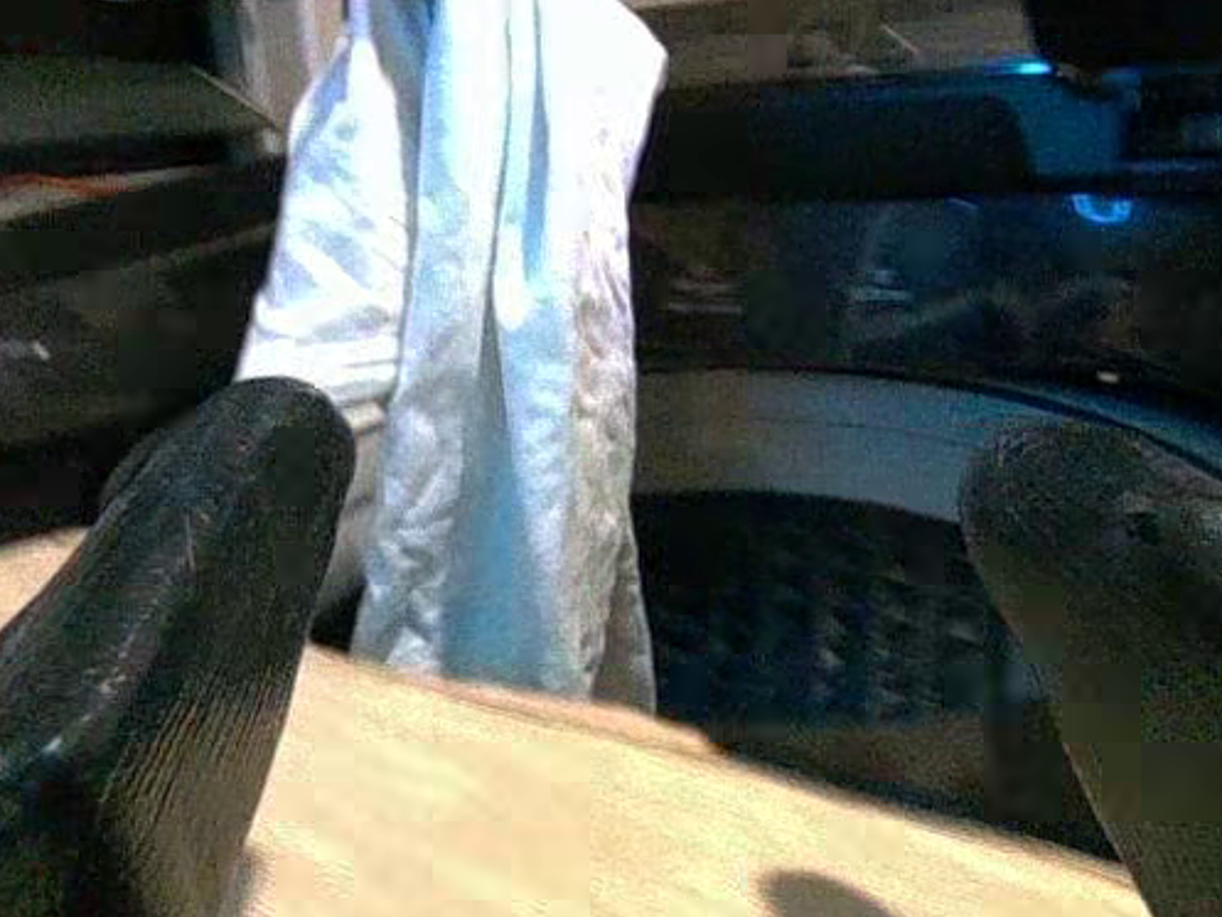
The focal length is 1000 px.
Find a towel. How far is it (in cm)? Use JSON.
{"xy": [451, 251], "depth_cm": 32.2}
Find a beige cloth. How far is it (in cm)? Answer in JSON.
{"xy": [451, 829], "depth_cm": 13.9}
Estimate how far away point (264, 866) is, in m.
0.13
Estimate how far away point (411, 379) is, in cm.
32.7
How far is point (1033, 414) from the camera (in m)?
0.47
